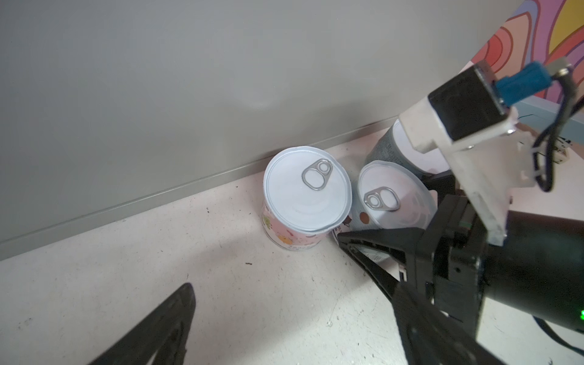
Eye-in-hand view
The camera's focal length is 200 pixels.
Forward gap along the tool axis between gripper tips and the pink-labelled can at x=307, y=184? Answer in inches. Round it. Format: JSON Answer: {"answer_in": 3}
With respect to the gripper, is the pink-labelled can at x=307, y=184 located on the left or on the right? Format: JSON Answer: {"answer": "right"}
